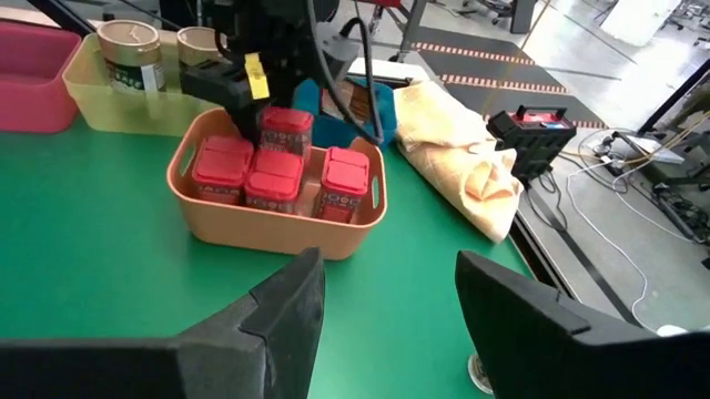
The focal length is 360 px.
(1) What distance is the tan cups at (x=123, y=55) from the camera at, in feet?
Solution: Roughly 1.2 feet.
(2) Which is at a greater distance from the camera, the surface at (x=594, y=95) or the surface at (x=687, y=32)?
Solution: That's the surface at (x=687, y=32).
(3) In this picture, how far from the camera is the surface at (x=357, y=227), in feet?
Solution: Looks like 1.1 feet.
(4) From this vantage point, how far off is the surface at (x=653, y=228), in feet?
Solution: Approximately 7.2 feet.
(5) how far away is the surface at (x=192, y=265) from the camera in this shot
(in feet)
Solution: About 1.1 feet from the camera.
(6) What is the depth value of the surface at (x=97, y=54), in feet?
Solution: It's roughly 1.5 feet from the lens.
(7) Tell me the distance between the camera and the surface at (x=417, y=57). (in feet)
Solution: I'd estimate 10.0 feet.
